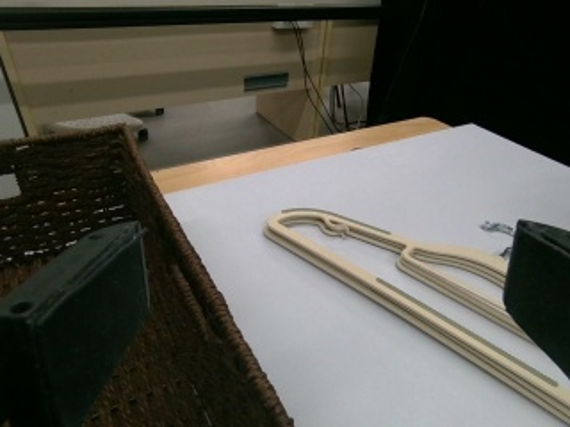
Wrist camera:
### How far from the camera would you say the basket at 68,194 is, in m?
0.345 m

### Depth-wise, how much farther is pixel 305,29 than pixel 150,378, in m?
1.311 m

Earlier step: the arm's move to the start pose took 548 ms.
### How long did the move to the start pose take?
The move to the start pose took 548 ms.

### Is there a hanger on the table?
Yes, a beige one.

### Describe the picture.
Between two dark gripper fingers, a beige clothes hanger lies on a white-covered table beside a brown woven basket, with office furniture and cables behind.

### i need the depth for pixel 326,356
Use m.
0.299 m

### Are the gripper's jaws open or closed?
The gripper's jaws are open.

